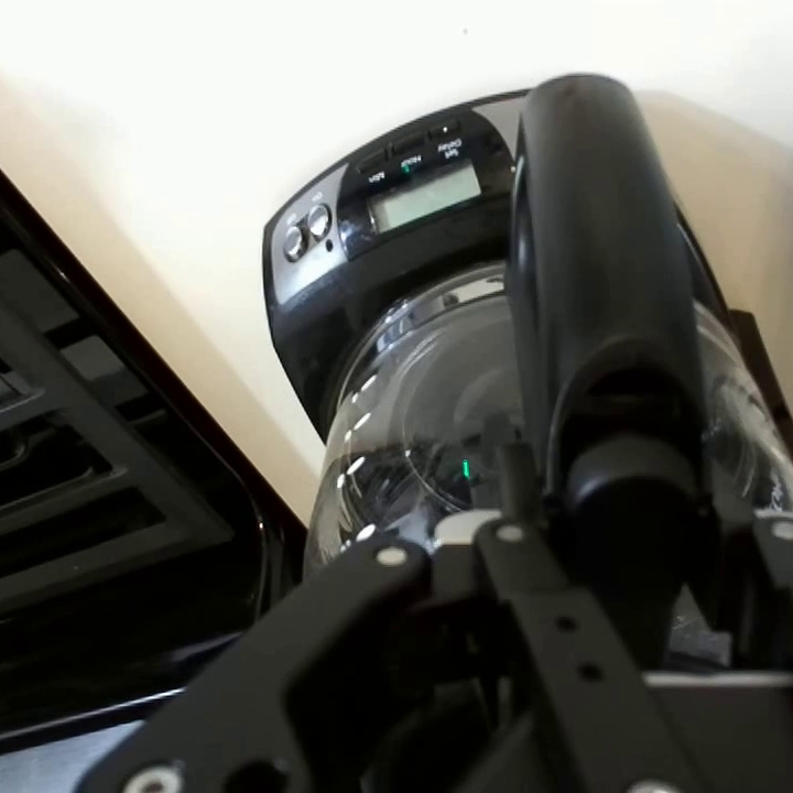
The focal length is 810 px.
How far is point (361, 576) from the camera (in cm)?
11.4
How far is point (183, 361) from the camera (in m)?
0.356
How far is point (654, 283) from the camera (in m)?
0.140
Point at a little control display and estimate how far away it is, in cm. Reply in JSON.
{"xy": [404, 205], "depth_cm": 25.9}
